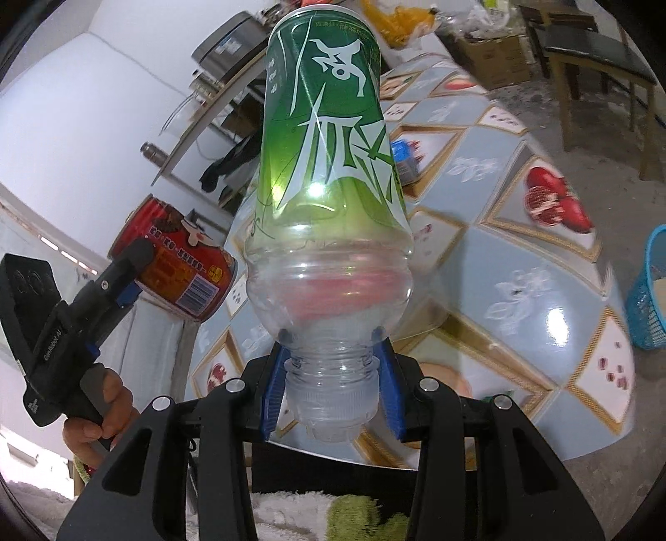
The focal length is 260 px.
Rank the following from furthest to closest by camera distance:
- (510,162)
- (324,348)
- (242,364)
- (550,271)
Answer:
(242,364), (510,162), (550,271), (324,348)

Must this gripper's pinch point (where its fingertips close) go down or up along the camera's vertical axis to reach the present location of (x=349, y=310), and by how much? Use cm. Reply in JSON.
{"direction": "up", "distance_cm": 2.4}

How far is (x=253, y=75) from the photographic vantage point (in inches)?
24.20

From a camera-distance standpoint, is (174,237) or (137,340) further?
(137,340)

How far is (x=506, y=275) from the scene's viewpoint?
16.3cm

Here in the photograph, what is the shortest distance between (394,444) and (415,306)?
0.116 meters

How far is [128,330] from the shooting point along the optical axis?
52.68 inches

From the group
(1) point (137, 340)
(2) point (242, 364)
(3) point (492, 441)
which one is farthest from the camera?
(1) point (137, 340)

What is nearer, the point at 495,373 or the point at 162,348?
the point at 495,373

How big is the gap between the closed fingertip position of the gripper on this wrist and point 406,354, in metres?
0.093

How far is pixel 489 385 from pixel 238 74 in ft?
2.997

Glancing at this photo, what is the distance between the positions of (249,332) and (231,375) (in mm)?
67

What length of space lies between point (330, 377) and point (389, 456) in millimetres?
126

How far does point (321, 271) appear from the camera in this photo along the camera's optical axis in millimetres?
82

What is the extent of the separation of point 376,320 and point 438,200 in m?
0.200

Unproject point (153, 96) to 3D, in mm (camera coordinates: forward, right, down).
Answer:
(1442, -1567, -1579)

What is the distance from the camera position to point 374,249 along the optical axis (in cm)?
8.5

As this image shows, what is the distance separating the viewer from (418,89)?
370 millimetres

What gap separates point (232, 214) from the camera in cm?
133.6

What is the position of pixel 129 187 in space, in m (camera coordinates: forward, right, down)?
(1.261, -1.348, -0.585)

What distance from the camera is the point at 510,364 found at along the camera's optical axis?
0.443 ft

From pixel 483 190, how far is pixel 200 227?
1.568 meters

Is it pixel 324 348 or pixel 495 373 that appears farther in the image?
pixel 495 373

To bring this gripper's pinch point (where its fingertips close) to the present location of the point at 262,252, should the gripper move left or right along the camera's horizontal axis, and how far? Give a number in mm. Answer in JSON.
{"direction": "left", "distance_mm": 26}

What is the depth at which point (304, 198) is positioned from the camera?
8.5cm

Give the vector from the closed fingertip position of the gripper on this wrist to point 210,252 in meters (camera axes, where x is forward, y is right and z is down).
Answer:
(0.049, -0.091, -0.053)

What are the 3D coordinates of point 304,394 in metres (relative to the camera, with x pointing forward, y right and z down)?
(0.097, -0.011, 0.049)
